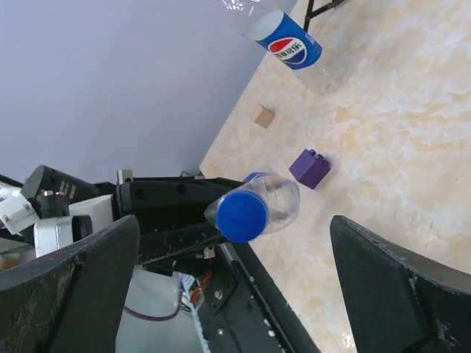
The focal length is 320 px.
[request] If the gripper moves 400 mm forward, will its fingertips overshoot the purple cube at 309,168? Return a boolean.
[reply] true
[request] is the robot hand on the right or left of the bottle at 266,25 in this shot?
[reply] left
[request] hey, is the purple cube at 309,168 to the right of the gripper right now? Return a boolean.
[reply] true
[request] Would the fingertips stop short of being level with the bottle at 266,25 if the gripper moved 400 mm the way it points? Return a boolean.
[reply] false
